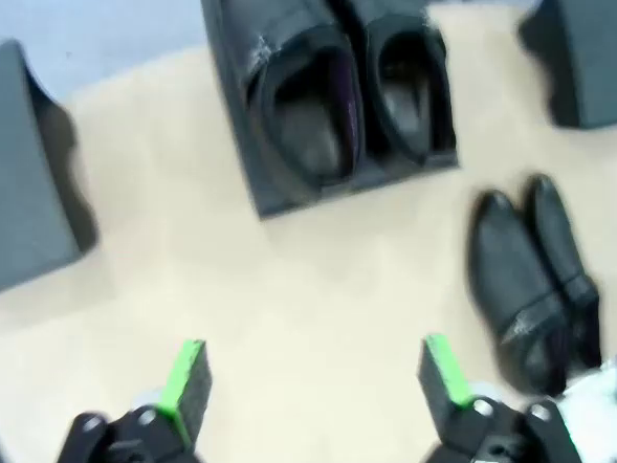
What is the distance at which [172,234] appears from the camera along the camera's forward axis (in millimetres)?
398

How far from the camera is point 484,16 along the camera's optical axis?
1.435 feet

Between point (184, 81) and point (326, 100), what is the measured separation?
0.214 m

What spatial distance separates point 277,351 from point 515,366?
277mm

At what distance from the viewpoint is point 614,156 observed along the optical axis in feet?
1.523

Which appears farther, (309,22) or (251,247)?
(251,247)

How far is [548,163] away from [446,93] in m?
0.283

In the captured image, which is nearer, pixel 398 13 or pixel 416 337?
pixel 398 13

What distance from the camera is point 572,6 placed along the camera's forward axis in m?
0.345

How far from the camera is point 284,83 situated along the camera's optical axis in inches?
10.16

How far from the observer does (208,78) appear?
403 mm

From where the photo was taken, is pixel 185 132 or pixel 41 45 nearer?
pixel 185 132

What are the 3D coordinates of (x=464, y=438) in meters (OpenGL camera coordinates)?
(0.040, -0.053, -0.081)

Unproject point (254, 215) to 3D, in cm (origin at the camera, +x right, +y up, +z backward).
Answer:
(-5.9, 1.8, -40.7)

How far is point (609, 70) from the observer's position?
0.373 m

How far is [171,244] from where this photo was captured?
0.397 m

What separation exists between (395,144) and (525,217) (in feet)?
0.886

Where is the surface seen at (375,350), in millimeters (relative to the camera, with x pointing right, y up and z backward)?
(78, -138, -423)

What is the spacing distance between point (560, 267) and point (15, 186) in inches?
23.70

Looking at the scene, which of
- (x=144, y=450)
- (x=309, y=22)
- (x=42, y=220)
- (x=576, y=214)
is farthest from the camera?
(x=576, y=214)

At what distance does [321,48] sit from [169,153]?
231mm

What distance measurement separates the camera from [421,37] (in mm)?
249

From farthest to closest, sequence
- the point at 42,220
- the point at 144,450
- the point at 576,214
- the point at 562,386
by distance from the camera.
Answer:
the point at 576,214, the point at 562,386, the point at 42,220, the point at 144,450
